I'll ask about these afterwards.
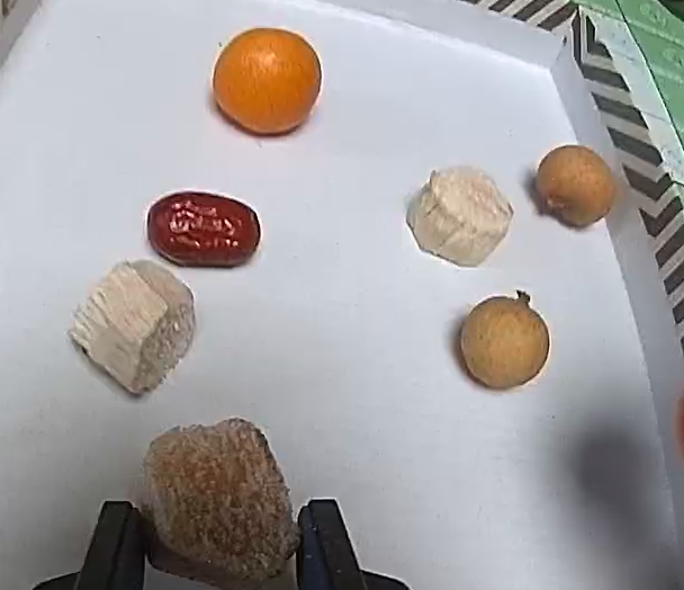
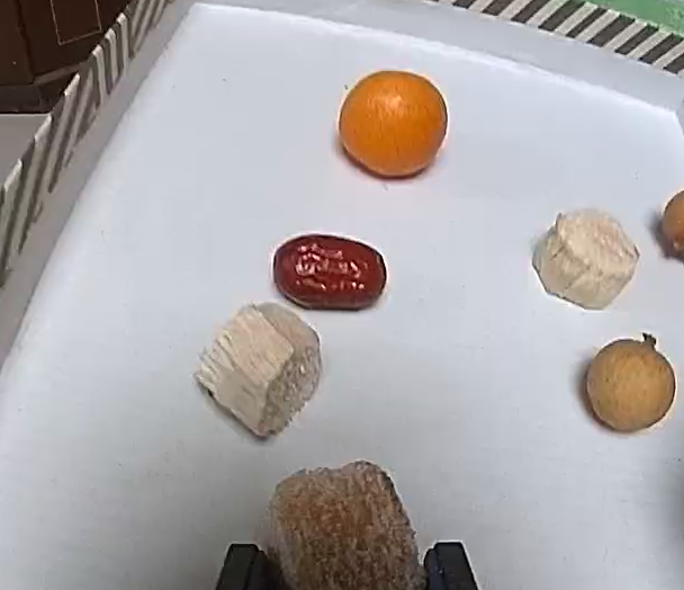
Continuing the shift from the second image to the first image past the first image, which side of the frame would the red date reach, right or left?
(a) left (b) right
a
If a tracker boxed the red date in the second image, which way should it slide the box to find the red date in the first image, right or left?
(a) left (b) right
a
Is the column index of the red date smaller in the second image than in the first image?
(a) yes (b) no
b
